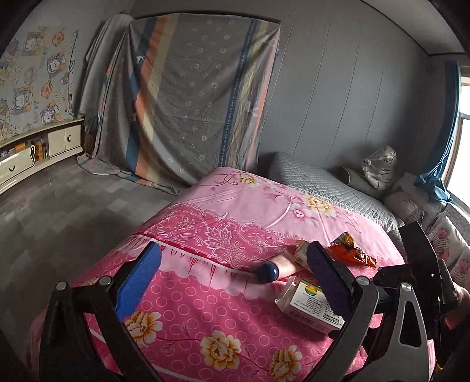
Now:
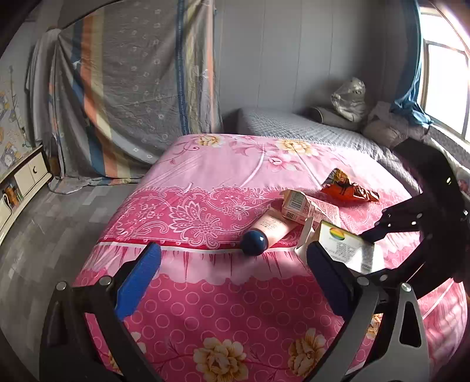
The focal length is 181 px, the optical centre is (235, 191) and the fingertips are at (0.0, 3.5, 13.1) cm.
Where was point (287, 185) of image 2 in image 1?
[303, 236]
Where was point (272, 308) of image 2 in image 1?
[269, 322]
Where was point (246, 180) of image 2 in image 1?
[272, 223]
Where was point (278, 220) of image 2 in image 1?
[289, 261]
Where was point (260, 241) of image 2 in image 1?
[273, 272]
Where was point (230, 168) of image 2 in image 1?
[261, 209]
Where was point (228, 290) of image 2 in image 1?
[239, 301]
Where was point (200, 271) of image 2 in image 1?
[221, 282]
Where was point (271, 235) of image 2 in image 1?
[282, 271]
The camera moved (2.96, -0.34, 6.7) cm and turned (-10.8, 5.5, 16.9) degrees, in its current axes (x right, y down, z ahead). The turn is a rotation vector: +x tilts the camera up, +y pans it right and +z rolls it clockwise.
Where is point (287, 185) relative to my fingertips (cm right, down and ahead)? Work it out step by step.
Match in image 1: (303, 236)
Lens distortion: small
Without the rotation = (303, 236) rotated by (10.8, -5.5, -16.9) degrees = (288, 183)
Shift in y = 183 − 185 = -2 px, too small to triangulate
Depth by eye ≈ 33.8 cm
Right of the camera ≈ 10.1 cm
Down from the camera ≈ -1.0 cm
From the fingertips = (right, down, depth) − fingertips = (10.1, -1.0, 33.8) − (0.0, 3.5, 13.1) = (10.1, -4.5, 20.7) cm
Would the fingertips close on that exact spot? no
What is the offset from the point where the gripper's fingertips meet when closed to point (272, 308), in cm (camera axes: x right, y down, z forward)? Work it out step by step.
Match in image 1: (269, 322)
Lens distortion: too large to triangulate
Depth by eye ≈ 15.0 cm
Right of the camera ≈ 3.7 cm
Down from the camera ≈ 11.8 cm
From the fingertips = (right, down, depth) − fingertips = (3.7, 11.8, 15.0) − (0.0, 3.5, 13.1) = (3.7, 8.3, 1.9) cm
Would the fingertips close on that exact spot? no
